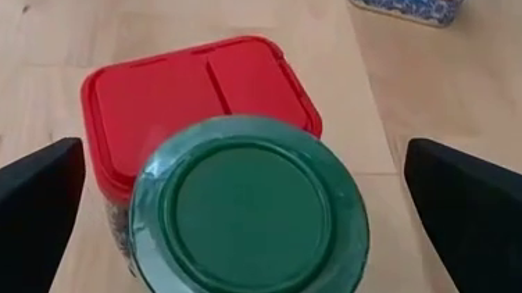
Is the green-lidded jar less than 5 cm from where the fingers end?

yes

